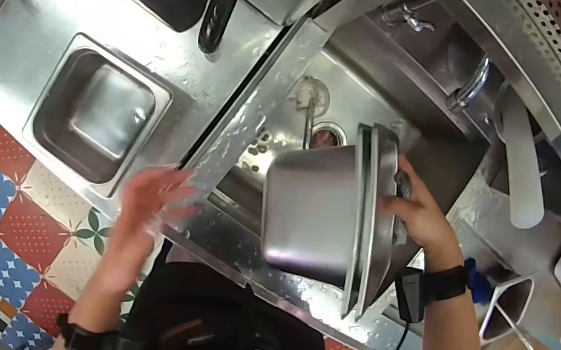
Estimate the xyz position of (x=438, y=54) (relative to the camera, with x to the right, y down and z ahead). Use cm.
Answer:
(29.8, -19.9, 61.3)

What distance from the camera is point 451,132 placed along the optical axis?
0.841 metres

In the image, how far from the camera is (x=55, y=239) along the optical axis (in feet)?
4.620

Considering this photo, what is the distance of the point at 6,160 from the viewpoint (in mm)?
1281

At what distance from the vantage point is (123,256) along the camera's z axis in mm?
314

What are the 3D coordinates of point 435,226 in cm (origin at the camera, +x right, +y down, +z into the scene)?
(18.5, 6.8, 41.3)

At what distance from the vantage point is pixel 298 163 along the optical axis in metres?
0.335

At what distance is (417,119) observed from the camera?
86.1 cm

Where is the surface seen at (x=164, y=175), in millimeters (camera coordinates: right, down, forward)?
(-114, 2, 358)

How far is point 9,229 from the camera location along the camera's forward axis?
137.0cm

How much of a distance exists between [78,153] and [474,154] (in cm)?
86.7

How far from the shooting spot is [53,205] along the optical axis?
1365mm

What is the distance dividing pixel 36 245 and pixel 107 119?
127.6cm

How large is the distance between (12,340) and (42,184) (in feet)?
3.503

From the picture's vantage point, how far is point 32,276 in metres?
1.446
